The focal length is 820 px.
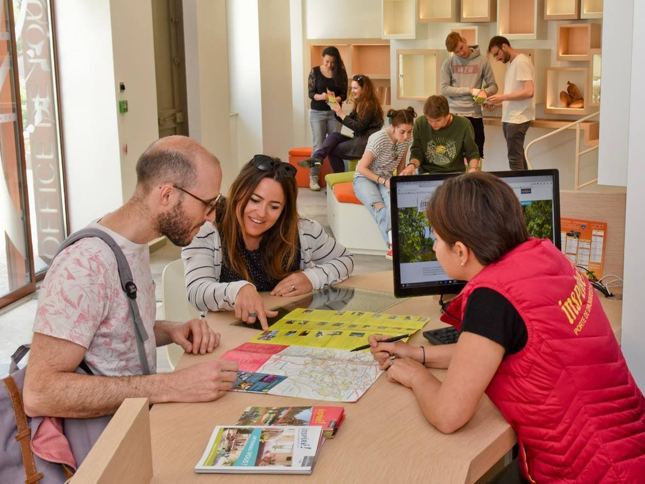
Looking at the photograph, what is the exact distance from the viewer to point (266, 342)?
2.30 metres

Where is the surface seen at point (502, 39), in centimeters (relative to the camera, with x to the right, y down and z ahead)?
(180, -203, 819)

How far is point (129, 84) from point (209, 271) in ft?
14.0

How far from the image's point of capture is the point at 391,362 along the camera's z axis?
6.84ft

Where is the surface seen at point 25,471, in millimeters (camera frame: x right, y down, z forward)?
(-618, 477, 1704)

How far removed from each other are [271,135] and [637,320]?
848cm

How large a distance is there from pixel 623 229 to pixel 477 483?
1.03 metres

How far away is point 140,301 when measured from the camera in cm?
205

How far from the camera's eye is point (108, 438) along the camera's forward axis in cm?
127

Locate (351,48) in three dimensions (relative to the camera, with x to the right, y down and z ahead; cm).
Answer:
(39, -257, 1091)

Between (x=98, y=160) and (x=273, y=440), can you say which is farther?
(x=98, y=160)

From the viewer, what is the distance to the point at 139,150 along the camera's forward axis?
6813 millimetres

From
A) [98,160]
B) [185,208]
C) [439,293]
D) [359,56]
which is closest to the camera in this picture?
[185,208]

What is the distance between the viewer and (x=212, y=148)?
8579mm

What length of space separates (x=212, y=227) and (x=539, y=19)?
22.4 ft

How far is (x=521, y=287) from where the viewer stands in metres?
1.74

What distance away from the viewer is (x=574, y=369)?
68.3 inches

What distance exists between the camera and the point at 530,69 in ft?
26.9

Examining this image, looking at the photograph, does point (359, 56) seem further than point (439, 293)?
Yes

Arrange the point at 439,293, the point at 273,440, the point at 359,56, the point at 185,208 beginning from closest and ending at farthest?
1. the point at 273,440
2. the point at 185,208
3. the point at 439,293
4. the point at 359,56

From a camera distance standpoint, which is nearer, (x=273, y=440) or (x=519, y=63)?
(x=273, y=440)

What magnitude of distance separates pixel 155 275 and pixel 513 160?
4.18 m

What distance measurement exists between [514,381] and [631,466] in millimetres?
298
